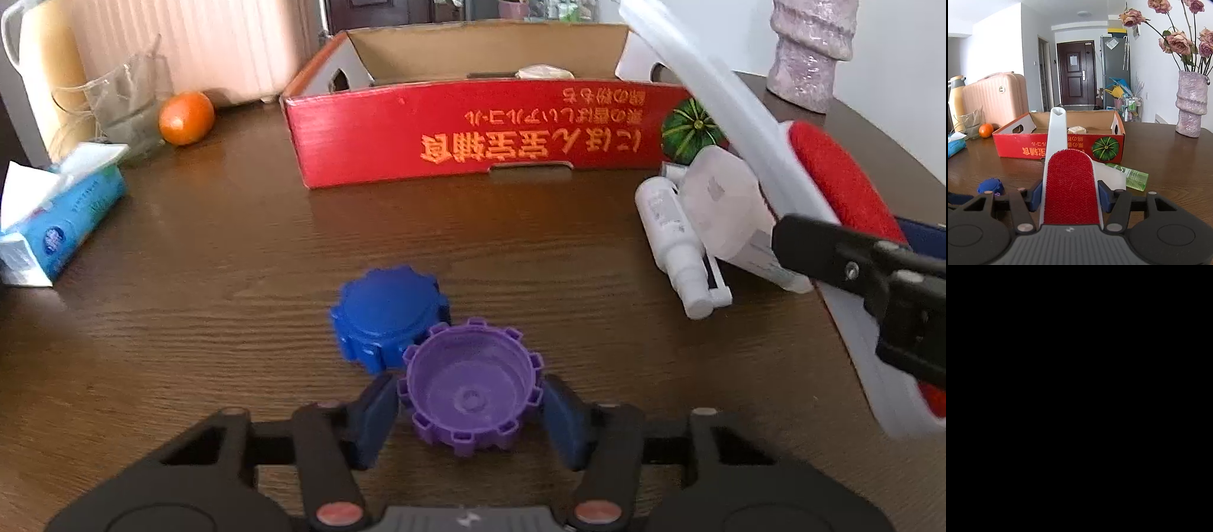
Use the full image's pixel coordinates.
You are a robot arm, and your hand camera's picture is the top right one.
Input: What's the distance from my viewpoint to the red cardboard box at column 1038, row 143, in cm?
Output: 34.1
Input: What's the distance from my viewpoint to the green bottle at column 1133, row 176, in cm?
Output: 24.4
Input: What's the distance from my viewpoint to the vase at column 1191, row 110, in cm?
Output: 42.9
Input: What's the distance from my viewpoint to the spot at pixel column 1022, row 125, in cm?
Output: 49.5
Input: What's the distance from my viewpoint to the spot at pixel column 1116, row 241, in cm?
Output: 4.4
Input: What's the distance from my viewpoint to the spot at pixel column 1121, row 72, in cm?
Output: 281.4
